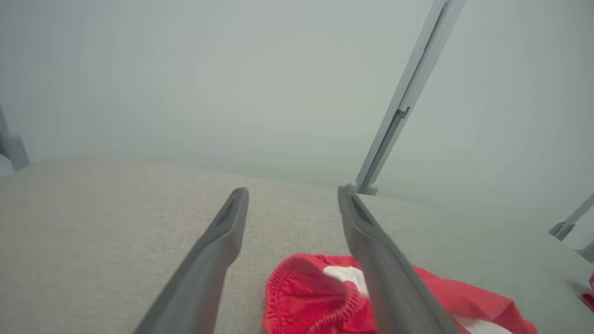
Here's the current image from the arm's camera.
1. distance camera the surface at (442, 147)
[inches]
28.4 in
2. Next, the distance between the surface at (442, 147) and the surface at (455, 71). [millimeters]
229 mm
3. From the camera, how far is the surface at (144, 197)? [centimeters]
28.9 cm
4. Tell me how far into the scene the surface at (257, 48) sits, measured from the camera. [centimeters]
52.9 cm
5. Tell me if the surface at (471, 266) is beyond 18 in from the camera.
nope
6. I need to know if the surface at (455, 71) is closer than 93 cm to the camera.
yep
